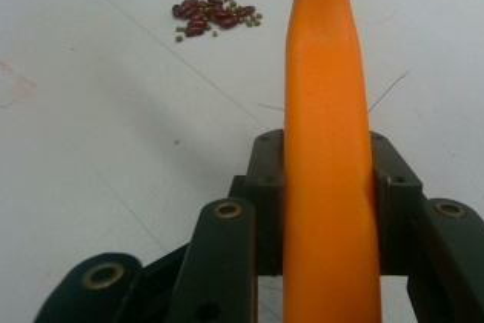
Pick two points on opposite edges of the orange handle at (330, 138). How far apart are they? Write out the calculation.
Real span ≈ 2.2 cm
Opposite edges: (286, 140), (369, 137)
Span in pixels = √((369 - 286)² + (140 - 137)²) = 83 px
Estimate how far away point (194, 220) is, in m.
0.181
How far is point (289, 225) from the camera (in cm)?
7.9
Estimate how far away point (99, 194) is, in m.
0.185
